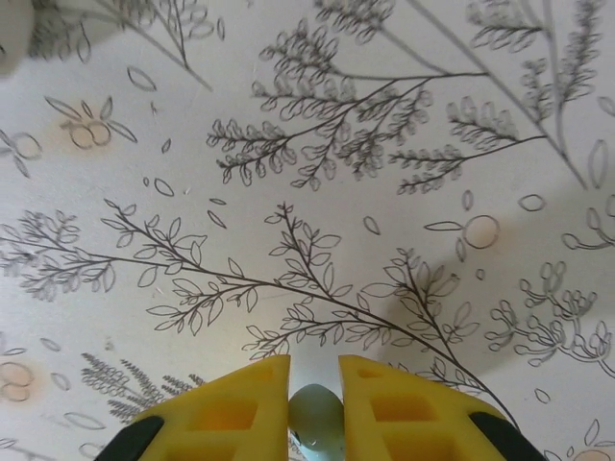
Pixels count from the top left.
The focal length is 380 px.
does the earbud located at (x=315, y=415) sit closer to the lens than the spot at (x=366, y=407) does No.
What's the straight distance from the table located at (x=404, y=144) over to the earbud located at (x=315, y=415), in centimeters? Estimated: 6.7 centimeters.
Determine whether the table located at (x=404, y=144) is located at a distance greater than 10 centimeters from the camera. No.
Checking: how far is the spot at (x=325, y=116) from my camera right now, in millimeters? It's 83 millimeters away.
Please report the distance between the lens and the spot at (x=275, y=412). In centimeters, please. It's 6.5 centimeters away.
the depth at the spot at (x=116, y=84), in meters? It's 0.080 meters away.
